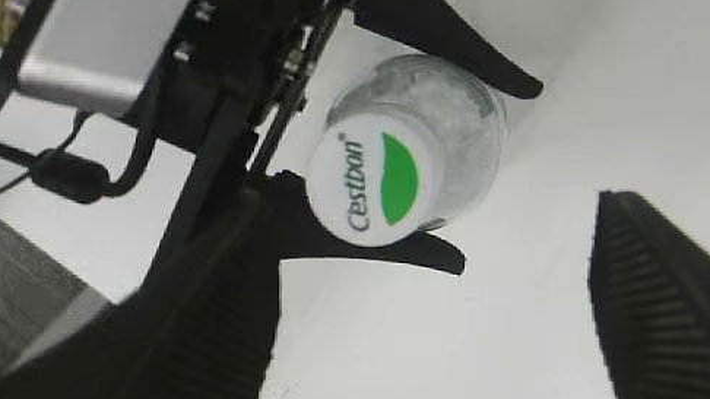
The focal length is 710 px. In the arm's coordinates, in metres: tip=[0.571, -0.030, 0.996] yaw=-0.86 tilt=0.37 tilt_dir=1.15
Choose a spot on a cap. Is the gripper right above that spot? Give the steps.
Cap: at (379, 180)
Spot straight below the gripper: (487, 141)
Offset right in the picture ≈ -0.019 m
Offset up in the picture ≈ 0.002 m
Picture right, in the arm's axes = (cos(yaw), sin(yaw)) = (cos(-0.86), sin(-0.86)) = (0.652, -0.758)
Picture up, in the arm's axes = (-sin(yaw), cos(yaw)) = (0.758, 0.652)
Move = offset right × picture right + offset up × picture up = -0.019 × (0.652, -0.758) + 0.002 × (0.758, 0.652) = (-0.011, 0.016) m
Goal = tip + move = (0.571, -0.030) + (-0.011, 0.016) = (0.560, -0.014) m
Distance to move = √((-0.011)² + 0.016²) = 0.019 m
Lined up (within 0.02 m)? 0.019 < 0.02, so yes
